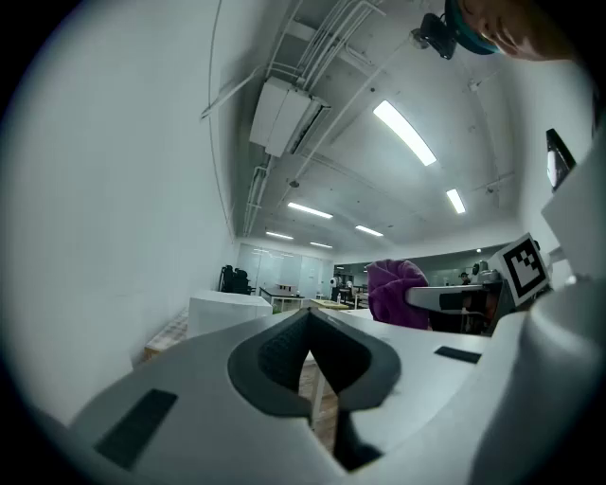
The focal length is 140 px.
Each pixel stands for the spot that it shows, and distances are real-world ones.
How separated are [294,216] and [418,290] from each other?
6036 mm

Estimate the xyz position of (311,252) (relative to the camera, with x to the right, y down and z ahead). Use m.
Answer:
(0.260, 0.543, 6.332)

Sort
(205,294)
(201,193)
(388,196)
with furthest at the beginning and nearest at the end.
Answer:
(388,196)
(201,193)
(205,294)

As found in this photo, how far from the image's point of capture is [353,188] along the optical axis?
11.634 ft

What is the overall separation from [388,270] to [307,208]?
131.71 inches

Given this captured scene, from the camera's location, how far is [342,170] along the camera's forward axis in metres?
2.65

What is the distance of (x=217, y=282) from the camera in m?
3.24

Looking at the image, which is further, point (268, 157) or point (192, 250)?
point (268, 157)

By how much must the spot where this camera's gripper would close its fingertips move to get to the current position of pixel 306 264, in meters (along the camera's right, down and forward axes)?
(0.040, 1.024, 6.091)

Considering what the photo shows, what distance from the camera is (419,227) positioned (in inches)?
180.79

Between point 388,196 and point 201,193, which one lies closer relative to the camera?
point 201,193

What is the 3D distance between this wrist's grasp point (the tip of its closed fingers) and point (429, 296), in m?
0.14

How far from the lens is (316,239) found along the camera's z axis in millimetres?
6476

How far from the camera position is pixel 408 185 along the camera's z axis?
278.2cm

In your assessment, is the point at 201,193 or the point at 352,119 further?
the point at 352,119

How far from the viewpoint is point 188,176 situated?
0.80 m

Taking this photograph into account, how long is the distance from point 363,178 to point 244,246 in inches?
199.61

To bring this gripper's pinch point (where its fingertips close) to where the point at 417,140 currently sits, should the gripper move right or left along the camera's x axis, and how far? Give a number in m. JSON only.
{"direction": "right", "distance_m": 1.324}

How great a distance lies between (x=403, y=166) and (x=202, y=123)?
3.20 metres

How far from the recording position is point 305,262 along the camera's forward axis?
6.21 metres

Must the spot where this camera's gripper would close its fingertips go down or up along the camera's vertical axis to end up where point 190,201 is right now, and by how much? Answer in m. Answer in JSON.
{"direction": "up", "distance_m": 0.373}

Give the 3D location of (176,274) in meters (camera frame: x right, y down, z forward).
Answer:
(-1.062, 0.281, 0.925)

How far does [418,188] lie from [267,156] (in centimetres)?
338.4

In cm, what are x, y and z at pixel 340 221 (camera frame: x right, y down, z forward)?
(144.0, -78.6, 571.1)

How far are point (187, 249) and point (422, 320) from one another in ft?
5.12

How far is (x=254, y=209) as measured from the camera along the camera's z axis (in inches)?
143.66

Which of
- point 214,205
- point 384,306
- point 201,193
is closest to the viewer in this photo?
point 384,306
